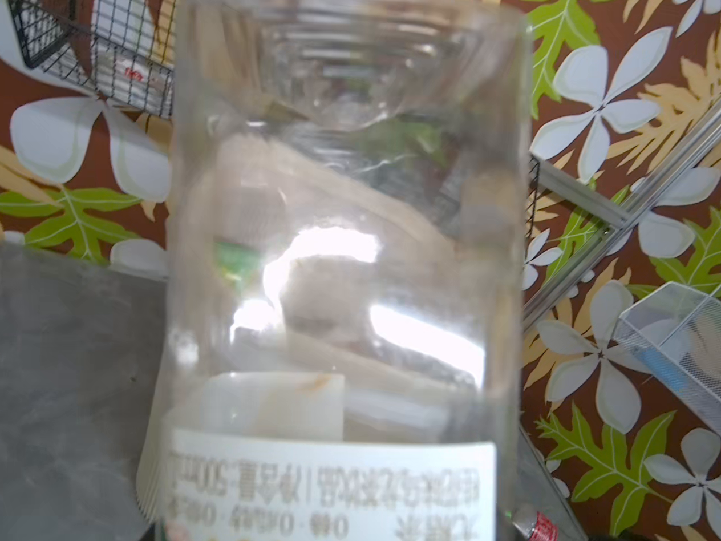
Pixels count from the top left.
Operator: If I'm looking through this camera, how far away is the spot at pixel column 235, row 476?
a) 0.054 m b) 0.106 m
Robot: a
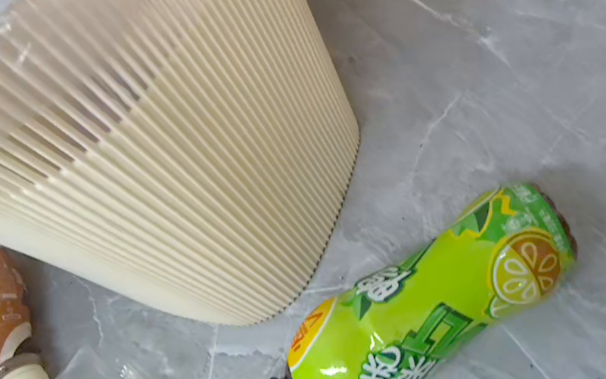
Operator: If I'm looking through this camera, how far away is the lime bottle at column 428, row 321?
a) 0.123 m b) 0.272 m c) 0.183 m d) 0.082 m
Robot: b
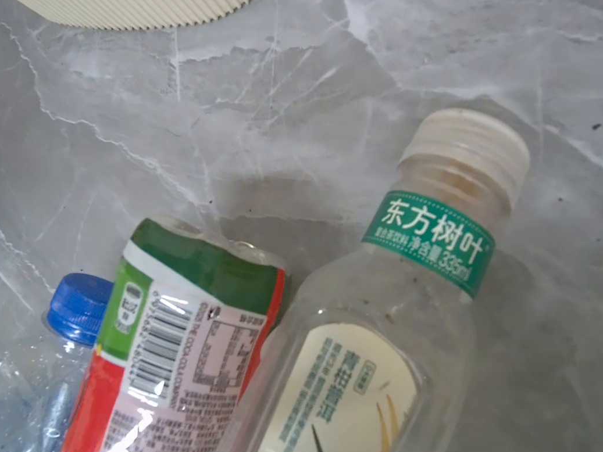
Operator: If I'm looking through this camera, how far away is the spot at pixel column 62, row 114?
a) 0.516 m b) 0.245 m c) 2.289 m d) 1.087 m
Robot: b
